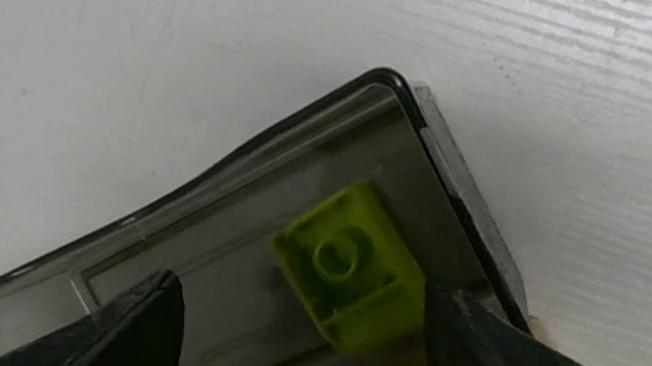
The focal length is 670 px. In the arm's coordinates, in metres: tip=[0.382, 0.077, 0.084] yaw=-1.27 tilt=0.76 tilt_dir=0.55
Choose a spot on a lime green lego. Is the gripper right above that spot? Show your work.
Lime green lego: pixel (343, 257)
Going straight down, the gripper lands at: (346, 246)
Offset right in the image ≈ -0.001 m
Offset up in the image ≈ -0.004 m
Image right, in the arm's axes = (cos(yaw), sin(yaw)) = (cos(-1.27), sin(-1.27)) = (0.296, -0.955)
Image up, in the arm's axes = (-sin(yaw), cos(yaw)) = (0.955, 0.296)
Move = offset right × image right + offset up × image up = -0.001 × (0.296, -0.955) + (-0.004) × (0.955, 0.296) = (-0.004, 0.000) m
Target = tip + move = (0.382, 0.077) + (-0.004, 0.000) = (0.378, 0.077) m
Length of the move = √((-0.004)² + 0.000²) = 0.004 m
Lined up (within 0.02 m)? 0.004 < 0.02, so yes
